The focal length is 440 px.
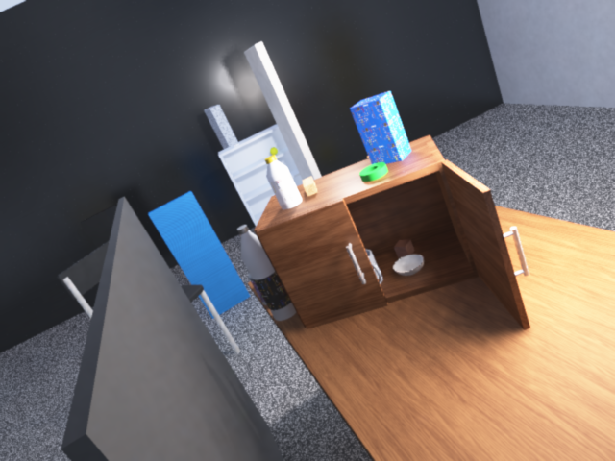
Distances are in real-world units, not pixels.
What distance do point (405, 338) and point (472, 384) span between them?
0.217 metres

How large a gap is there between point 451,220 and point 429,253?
0.130 m

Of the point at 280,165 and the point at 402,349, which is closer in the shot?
the point at 402,349

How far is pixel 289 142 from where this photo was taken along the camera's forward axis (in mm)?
2725

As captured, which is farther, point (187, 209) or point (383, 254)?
point (187, 209)

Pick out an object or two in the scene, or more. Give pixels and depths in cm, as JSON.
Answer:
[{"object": "bottle", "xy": [264, 276], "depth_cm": 129.8}, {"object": "block", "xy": [404, 248], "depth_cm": 132.7}]

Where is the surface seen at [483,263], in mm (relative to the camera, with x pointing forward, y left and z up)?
(1026, -407, -76)

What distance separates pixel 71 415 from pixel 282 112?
2321mm

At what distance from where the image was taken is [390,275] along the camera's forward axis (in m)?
1.292

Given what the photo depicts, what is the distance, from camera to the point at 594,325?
0.859 metres

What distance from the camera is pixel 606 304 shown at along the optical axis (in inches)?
35.02

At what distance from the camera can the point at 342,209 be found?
42.83 inches

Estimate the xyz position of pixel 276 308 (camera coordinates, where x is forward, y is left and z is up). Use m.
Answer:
(1.342, 0.094, -0.236)

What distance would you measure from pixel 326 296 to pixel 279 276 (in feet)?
0.455

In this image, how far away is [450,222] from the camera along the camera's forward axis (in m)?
1.351

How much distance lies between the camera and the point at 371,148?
3.878 ft

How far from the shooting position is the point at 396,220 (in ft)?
4.488

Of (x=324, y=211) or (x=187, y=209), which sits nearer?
(x=324, y=211)
